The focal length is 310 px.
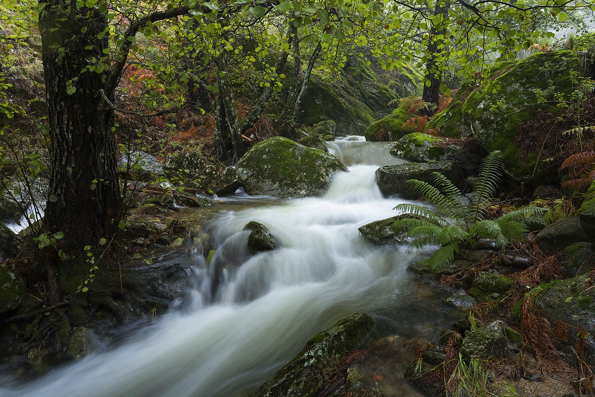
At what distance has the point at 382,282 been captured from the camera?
434 cm

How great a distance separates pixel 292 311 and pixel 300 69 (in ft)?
46.2

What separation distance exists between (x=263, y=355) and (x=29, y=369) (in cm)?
226

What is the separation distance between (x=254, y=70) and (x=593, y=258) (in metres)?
6.50

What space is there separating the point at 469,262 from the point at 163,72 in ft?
14.4

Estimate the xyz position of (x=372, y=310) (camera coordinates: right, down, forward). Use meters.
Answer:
(0.86, 1.29, 3.56)

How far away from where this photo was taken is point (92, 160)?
138 inches

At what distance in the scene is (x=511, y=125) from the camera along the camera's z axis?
616cm

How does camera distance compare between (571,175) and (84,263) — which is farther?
(571,175)

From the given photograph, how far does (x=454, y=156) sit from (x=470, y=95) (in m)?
1.56

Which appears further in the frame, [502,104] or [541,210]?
[502,104]

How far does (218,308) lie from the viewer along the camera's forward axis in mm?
4258

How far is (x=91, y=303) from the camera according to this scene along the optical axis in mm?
3586

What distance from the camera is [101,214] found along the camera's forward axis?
3.73m

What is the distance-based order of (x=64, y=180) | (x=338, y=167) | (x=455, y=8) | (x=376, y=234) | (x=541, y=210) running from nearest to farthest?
(x=455, y=8) → (x=64, y=180) → (x=541, y=210) → (x=376, y=234) → (x=338, y=167)

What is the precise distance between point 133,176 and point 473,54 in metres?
4.50

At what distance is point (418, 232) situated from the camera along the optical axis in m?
4.49

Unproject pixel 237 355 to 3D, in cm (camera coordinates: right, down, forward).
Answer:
(-66, 172, 342)

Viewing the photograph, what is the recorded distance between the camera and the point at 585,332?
7.29ft

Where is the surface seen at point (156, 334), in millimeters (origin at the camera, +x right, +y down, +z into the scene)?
(-1654, 1590, 3652)

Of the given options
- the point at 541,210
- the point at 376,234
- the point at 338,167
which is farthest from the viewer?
the point at 338,167

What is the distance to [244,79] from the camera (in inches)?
270

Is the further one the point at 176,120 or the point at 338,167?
the point at 176,120
